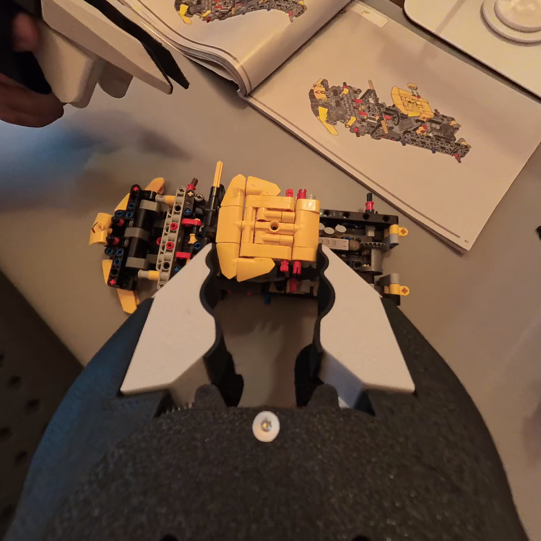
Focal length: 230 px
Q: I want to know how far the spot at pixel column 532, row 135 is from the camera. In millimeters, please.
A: 229 millimeters
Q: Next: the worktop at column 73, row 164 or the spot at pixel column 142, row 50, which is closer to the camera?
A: The spot at pixel column 142, row 50
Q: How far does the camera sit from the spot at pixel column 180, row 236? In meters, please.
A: 0.176 meters
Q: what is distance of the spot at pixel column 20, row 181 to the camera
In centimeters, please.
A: 21.8 centimeters
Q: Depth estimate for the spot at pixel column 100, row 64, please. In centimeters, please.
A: 14.4 centimeters
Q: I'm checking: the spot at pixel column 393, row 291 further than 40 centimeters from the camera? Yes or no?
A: No
